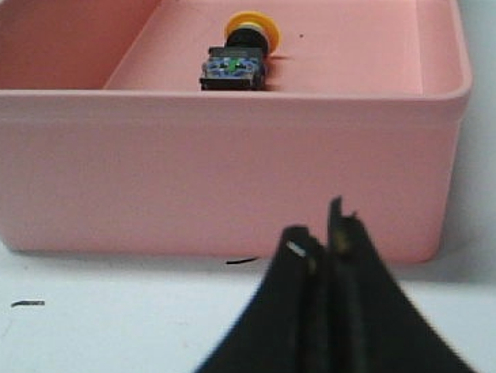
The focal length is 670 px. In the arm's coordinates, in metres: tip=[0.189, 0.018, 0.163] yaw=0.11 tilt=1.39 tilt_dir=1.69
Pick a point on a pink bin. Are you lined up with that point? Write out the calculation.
Pink bin: at (67, 108)
Spot straight below the gripper: below the image
Offset right in the image: about -0.108 m
Offset up in the image: about 0.150 m
Image right, in the arm's axes = (cos(yaw), sin(yaw)) = (cos(0.11), sin(0.11)) = (0.994, 0.110)
Image up, in the arm's axes = (-sin(yaw), cos(yaw)) = (-0.110, 0.994)
Move = offset right * image right + offset up * image up = -0.108 * (0.994, 0.110) + 0.150 * (-0.110, 0.994) = (-0.124, 0.137) m
New position = tip + move = (0.189, 0.018) + (-0.124, 0.137) = (0.065, 0.155) m
Length of the move = sqrt((-0.124)^2 + 0.137^2) = 0.185 m
Lined up (within 0.02 m)? 0.185 >= 0.02, so no
